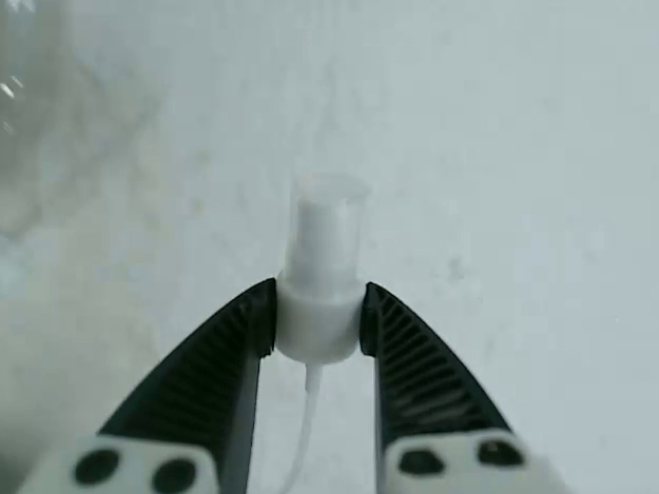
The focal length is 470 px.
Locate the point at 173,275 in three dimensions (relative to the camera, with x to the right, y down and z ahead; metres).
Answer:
(-0.086, 0.016, 0.264)

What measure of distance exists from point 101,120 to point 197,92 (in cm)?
5.1

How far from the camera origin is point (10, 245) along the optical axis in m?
0.245

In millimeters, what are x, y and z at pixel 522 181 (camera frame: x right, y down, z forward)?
(127, -43, 311)

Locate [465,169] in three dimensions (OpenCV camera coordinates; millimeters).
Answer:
(86, -50, 300)

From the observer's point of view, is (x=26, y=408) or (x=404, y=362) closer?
(x=404, y=362)

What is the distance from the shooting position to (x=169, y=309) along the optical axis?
264 mm

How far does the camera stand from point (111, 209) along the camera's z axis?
25.5cm

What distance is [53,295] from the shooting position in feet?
0.830

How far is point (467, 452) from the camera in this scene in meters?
0.076

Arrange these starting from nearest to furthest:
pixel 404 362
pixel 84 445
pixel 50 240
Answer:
1. pixel 84 445
2. pixel 404 362
3. pixel 50 240

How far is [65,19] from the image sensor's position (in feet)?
0.794

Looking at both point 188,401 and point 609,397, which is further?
point 609,397

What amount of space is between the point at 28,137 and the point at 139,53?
71 millimetres

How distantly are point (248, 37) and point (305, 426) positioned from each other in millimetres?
225

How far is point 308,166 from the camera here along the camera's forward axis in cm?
27.7

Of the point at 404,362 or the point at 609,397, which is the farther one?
the point at 609,397

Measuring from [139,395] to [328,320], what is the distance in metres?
0.054

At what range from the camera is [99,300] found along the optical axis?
25.8 cm

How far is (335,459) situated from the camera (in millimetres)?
284

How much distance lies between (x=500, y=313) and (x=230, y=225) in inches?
7.12

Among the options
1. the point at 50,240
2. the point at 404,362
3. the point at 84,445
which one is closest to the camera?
the point at 84,445

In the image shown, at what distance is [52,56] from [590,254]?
1.135ft
